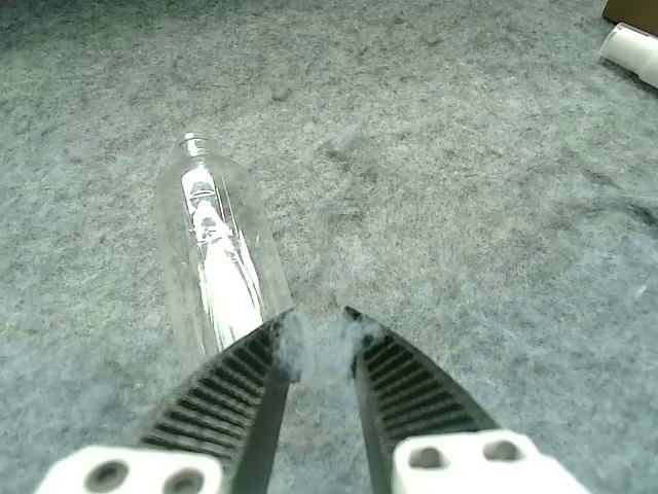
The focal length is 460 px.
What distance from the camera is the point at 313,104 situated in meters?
0.242

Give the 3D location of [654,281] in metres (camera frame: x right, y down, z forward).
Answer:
(0.133, 0.015, 0.191)

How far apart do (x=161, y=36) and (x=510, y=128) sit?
0.201 metres

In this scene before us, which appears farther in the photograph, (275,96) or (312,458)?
(275,96)

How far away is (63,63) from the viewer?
0.261 meters

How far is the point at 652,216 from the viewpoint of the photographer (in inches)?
8.07

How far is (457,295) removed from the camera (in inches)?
7.44

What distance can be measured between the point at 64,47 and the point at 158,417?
259 millimetres

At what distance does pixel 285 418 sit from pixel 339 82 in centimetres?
17.1

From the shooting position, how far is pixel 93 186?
218 millimetres

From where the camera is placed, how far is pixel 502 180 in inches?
8.50

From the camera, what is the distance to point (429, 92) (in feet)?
0.801

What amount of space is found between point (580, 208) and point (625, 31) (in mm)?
108

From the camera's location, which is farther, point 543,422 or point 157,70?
point 157,70

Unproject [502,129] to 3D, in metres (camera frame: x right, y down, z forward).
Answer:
(0.086, -0.057, 0.231)

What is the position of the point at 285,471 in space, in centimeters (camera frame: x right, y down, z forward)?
(-1.5, 7.8, 15.9)

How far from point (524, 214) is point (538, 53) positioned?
4.25 inches

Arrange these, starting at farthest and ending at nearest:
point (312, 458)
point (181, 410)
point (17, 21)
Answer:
1. point (17, 21)
2. point (312, 458)
3. point (181, 410)

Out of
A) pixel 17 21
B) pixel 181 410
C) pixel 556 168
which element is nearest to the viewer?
pixel 181 410

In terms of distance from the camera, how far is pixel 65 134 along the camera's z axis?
0.235 metres

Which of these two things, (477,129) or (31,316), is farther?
(477,129)

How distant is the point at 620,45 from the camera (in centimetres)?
24.1

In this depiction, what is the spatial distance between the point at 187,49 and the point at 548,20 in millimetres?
208
